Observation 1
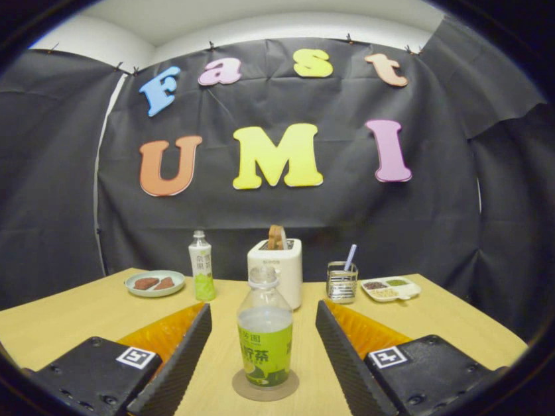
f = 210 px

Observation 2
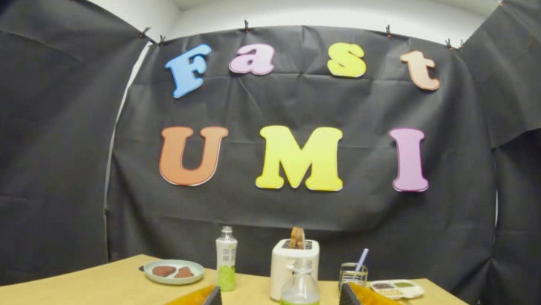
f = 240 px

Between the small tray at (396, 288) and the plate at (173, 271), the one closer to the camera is the small tray.
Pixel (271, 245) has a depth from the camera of eighty-three centimetres.
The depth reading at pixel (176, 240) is eighty-eight centimetres.
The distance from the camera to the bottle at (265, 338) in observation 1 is seventeen centimetres.
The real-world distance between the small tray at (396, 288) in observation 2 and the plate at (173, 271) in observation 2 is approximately seventy-two centimetres.
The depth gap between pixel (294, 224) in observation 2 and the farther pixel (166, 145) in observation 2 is nineteen centimetres.
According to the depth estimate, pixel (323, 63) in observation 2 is one hundred three centimetres from the camera.
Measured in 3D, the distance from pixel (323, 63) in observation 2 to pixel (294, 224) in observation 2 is eighty-two centimetres.
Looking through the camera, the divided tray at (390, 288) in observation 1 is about forty-nine centimetres away.
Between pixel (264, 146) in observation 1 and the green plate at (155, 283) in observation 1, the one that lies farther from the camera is pixel (264, 146) in observation 1.
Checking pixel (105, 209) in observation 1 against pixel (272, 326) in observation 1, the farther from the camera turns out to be pixel (105, 209) in observation 1.
